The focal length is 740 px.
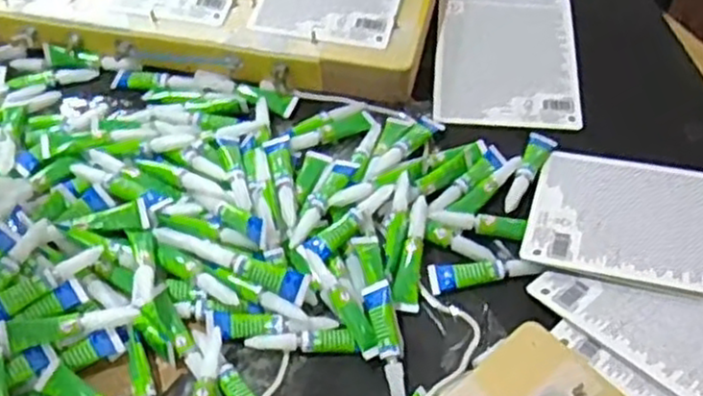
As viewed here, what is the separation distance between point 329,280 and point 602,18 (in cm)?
34.3

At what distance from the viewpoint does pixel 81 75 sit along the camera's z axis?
2.043 ft

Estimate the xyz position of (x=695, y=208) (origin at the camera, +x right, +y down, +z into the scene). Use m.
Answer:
(0.236, 0.007, 0.510)

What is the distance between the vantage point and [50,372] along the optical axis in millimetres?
435

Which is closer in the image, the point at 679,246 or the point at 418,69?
the point at 679,246

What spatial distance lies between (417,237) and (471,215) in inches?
1.65

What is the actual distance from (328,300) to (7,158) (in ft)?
0.86

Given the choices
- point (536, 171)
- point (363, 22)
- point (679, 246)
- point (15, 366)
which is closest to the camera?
point (15, 366)

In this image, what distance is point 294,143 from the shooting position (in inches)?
21.78

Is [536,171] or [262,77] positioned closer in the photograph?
[536,171]

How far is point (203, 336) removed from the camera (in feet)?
1.53

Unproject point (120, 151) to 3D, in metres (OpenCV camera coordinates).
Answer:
(-0.166, -0.033, 0.536)

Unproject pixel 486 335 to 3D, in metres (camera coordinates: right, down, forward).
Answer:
(0.086, 0.088, 0.473)

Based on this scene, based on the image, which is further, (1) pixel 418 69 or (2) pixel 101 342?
(1) pixel 418 69

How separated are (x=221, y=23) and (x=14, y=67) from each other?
0.18 m

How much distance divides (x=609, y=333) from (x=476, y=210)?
125 mm

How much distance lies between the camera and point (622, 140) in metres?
0.57

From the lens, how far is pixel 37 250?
1.587 ft

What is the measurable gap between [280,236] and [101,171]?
0.14 metres

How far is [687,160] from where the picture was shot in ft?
1.87

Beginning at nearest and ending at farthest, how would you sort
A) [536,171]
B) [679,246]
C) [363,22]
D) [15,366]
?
1. [15,366]
2. [679,246]
3. [536,171]
4. [363,22]

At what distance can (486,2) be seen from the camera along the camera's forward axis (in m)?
0.66

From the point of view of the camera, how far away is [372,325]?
1.521 feet
